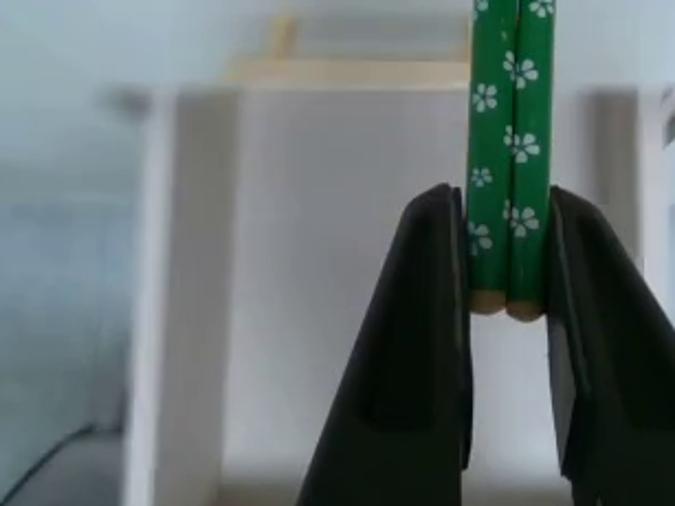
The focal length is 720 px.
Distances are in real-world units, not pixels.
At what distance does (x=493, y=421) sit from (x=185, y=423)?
22.9 cm

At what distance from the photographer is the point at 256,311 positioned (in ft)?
2.02

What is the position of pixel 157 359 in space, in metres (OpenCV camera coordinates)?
(-0.107, 0.065, 0.463)

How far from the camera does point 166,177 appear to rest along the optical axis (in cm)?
46.8

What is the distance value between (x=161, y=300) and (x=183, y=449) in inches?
4.77

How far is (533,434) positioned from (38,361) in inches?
29.12

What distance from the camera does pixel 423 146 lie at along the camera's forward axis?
575 mm

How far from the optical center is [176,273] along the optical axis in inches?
19.13

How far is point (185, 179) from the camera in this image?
19.43 inches

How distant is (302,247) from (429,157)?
5.02 inches

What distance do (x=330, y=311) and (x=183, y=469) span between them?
159 mm

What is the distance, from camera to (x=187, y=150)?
1.617 feet

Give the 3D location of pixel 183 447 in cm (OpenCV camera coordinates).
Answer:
(-10.3, 13.4, 52.1)

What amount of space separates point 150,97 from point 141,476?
0.764 feet

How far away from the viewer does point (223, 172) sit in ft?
1.85

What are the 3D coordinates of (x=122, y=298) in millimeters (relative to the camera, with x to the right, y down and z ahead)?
(-281, 59, 1012)

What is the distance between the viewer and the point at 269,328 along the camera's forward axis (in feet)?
2.02

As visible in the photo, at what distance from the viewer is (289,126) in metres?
0.59
